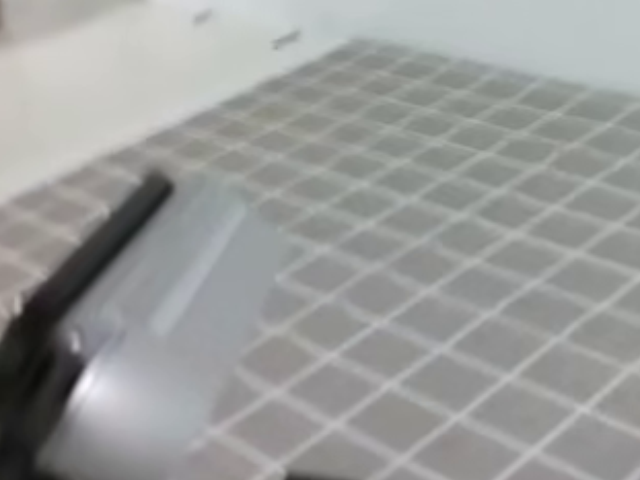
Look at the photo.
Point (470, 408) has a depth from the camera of 60.9 cm.
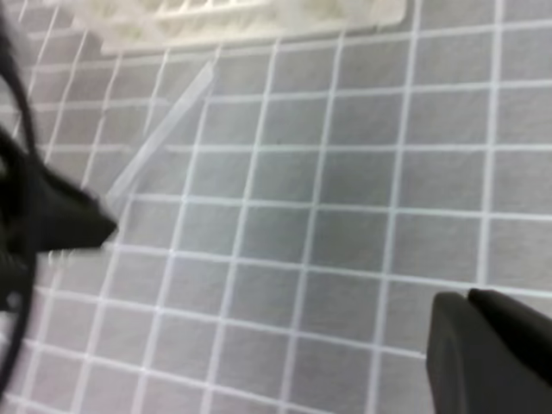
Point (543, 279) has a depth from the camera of 25.7 cm.
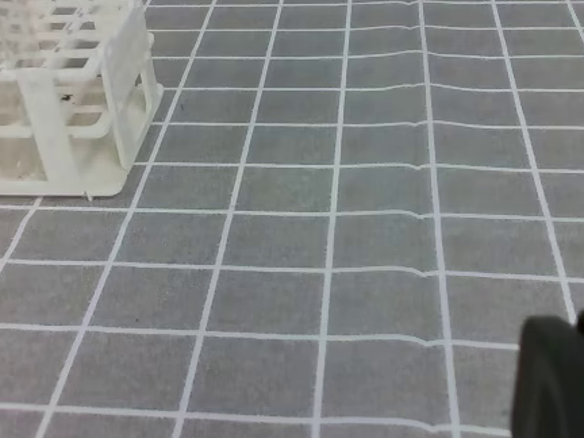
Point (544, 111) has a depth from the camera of 44.3 cm.
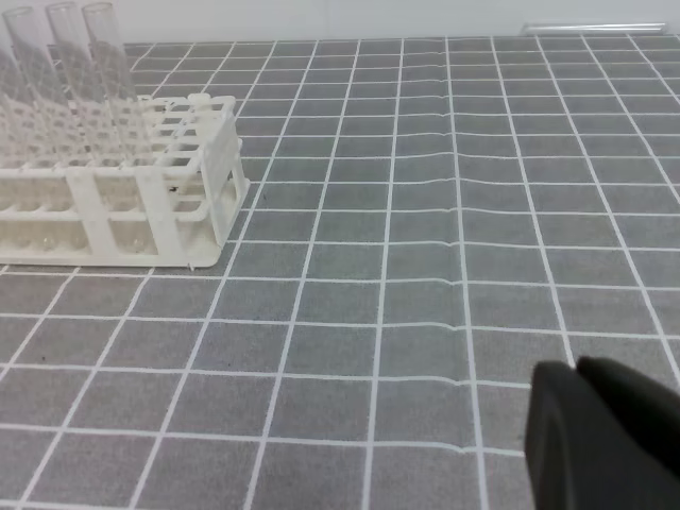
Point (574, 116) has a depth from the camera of 54.4 cm.
